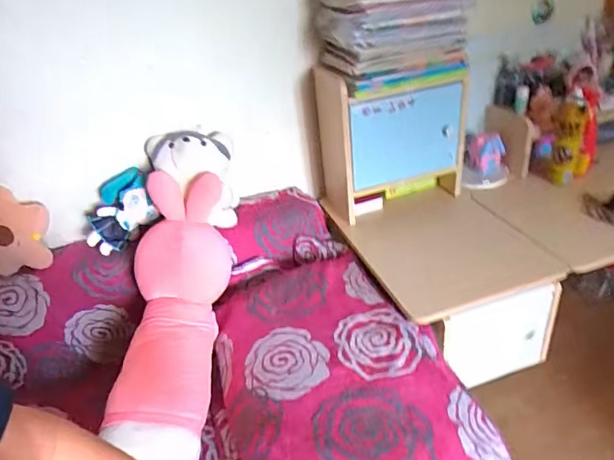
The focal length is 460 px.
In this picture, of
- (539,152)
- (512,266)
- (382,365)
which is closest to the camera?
(382,365)

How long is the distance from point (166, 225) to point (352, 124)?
549 millimetres

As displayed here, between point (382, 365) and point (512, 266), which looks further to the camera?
point (512, 266)

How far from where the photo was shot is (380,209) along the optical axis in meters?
1.409

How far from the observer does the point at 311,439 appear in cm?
81.5

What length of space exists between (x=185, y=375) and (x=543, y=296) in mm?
837

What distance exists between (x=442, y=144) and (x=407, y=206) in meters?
0.213

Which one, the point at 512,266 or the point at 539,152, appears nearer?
the point at 512,266

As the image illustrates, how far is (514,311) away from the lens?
3.602 ft

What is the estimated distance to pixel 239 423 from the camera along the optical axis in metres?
1.022

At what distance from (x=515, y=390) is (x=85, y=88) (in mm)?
1560

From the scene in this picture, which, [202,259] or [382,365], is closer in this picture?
[382,365]

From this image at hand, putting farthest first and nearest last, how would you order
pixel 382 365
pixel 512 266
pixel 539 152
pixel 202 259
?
pixel 539 152 > pixel 512 266 > pixel 202 259 > pixel 382 365

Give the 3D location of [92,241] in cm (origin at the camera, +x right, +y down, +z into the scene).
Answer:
(-58.0, 3.2, 123.4)

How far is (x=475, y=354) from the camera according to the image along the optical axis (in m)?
1.139

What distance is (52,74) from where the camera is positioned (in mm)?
1121

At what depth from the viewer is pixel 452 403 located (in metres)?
0.880

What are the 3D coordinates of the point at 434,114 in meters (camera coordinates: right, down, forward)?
(0.335, -0.306, 1.233)

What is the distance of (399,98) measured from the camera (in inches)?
46.50

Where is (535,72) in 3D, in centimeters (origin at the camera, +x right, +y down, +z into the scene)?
(67.4, -46.6, 138.7)

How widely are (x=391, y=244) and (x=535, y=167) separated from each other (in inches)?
20.57

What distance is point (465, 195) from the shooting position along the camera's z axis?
137.2 centimetres

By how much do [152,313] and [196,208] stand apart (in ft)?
0.974
